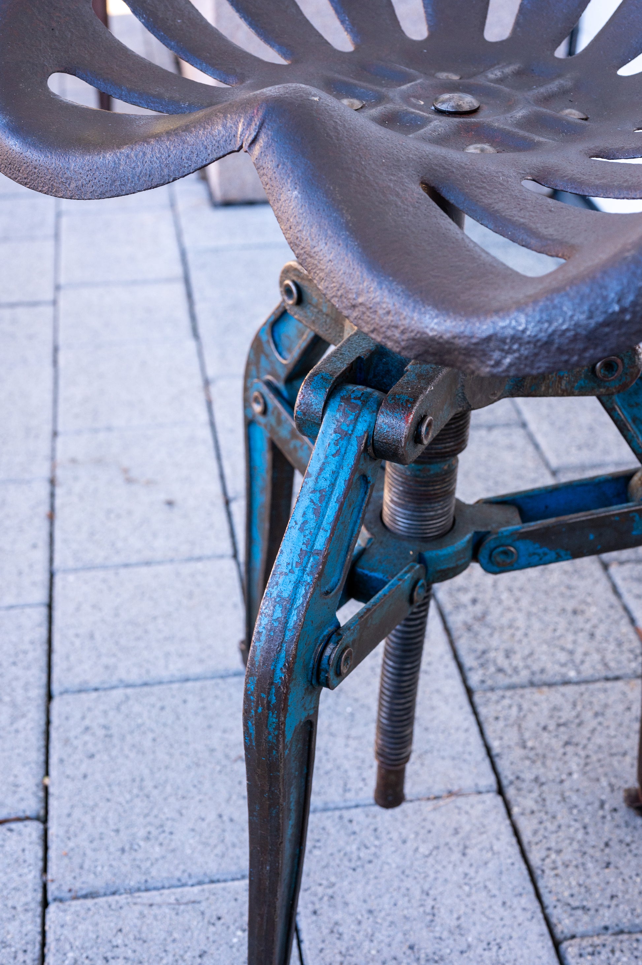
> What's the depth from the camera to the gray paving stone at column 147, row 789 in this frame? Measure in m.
1.267
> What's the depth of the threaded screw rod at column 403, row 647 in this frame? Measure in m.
1.130
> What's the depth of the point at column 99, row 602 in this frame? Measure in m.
1.464
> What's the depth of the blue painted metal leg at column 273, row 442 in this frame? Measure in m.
1.165
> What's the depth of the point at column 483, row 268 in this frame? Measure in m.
0.797
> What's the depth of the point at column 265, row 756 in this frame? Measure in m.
0.907
